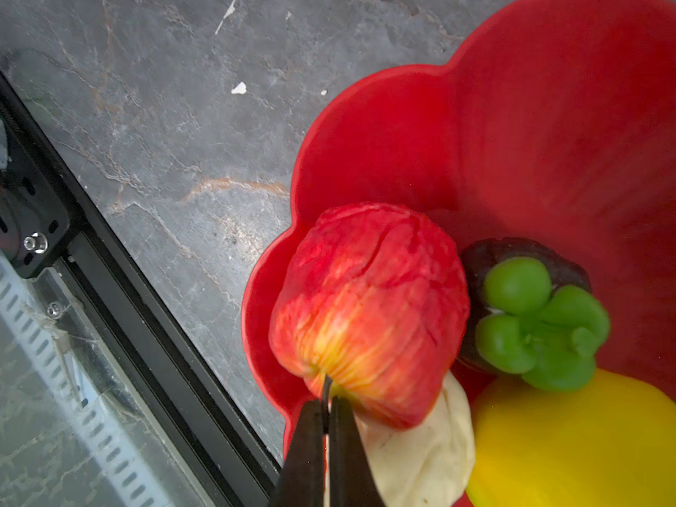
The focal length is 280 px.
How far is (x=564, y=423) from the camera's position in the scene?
0.383ft

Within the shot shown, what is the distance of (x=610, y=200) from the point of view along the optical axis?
148mm

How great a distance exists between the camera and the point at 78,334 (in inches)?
8.26

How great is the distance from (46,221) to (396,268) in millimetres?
258

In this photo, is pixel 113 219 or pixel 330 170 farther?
pixel 113 219

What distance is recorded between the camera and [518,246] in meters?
0.122

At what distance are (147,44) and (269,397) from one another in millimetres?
230

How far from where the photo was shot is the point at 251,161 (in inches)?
7.18

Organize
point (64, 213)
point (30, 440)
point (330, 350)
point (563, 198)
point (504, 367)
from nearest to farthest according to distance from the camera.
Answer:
point (330, 350) → point (504, 367) → point (563, 198) → point (64, 213) → point (30, 440)

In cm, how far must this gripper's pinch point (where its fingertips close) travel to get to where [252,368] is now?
5.5

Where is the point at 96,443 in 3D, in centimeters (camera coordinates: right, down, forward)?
(-19.1, 14.1, 21.5)

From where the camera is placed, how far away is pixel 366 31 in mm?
166

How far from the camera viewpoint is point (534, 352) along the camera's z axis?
0.107 metres

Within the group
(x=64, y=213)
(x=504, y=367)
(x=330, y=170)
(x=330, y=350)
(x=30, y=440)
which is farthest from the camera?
(x=30, y=440)

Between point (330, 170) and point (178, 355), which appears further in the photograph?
point (178, 355)

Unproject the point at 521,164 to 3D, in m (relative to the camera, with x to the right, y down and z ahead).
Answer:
(0.094, -0.043, 0.150)

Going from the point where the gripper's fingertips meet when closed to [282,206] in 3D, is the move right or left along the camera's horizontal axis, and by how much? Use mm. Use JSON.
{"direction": "left", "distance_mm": 31}

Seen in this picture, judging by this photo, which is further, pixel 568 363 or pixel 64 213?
pixel 64 213

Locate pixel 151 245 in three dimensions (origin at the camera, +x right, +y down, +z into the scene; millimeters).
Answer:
(-136, -6, 199)

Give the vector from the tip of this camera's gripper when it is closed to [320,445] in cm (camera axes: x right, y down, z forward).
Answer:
(0.2, -0.4, -2.2)

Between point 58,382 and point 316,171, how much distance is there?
26.6cm

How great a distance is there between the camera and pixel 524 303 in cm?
10.6

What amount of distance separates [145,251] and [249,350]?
126mm

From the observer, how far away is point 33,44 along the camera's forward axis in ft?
0.664

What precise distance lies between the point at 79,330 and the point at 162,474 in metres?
0.121

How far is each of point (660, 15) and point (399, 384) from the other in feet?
0.487

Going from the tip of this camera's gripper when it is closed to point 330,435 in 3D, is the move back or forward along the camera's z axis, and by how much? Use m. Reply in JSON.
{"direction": "back", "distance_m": 0.017}
